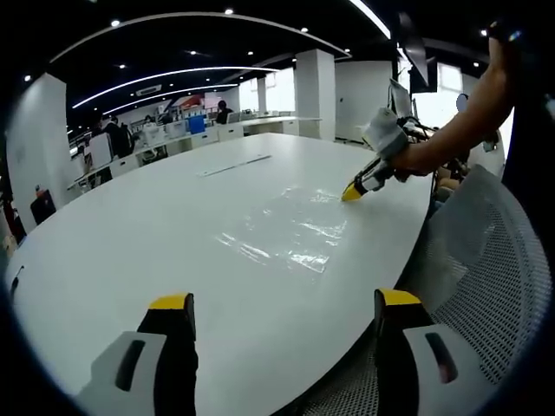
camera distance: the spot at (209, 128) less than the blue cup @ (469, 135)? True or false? No blue cup in view
Give a pixel on the white oval table, and its distance along the optical axis in meters. (130, 224), 0.34 m
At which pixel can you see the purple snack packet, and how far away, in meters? Can't see any purple snack packet
what is the distance from camera to the spot at (325, 126) minus the distance to the spot at (251, 124)
I need it in meters. Roughly 1.43 m
